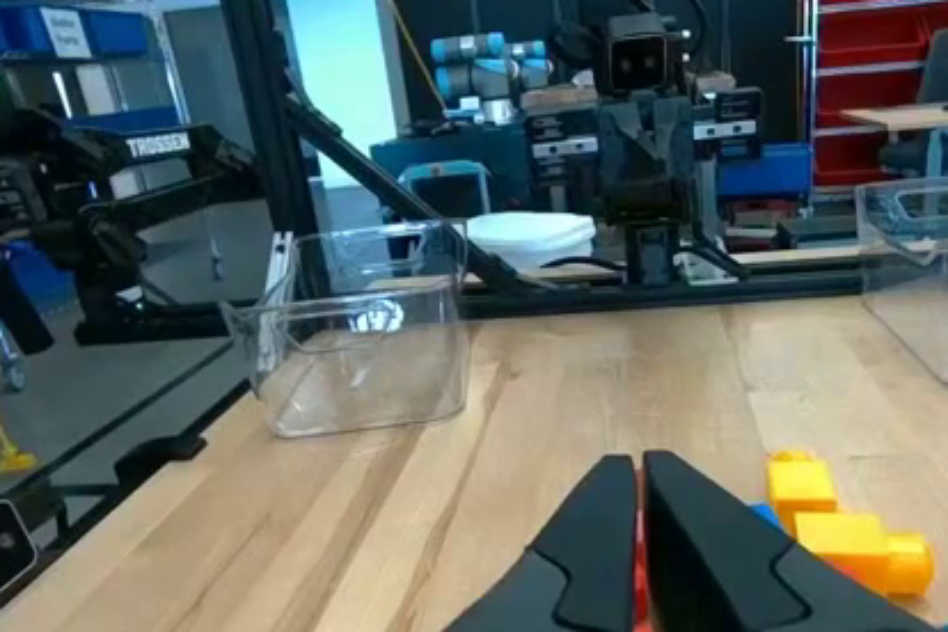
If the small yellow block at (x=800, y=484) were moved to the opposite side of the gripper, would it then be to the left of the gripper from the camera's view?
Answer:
Yes.
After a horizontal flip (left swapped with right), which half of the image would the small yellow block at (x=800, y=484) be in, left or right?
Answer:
Left.
